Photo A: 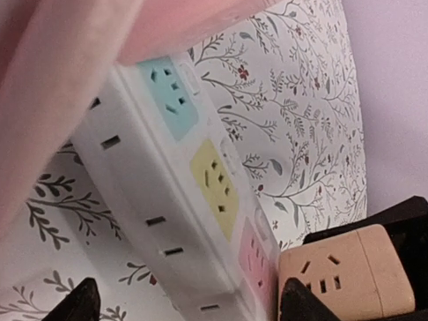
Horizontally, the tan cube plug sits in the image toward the right.
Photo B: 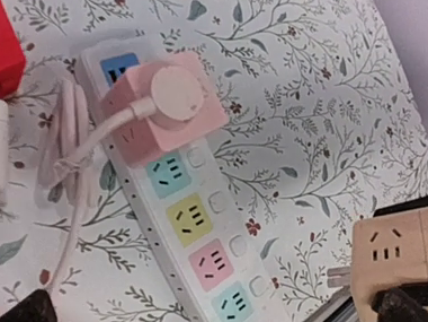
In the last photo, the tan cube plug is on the right.
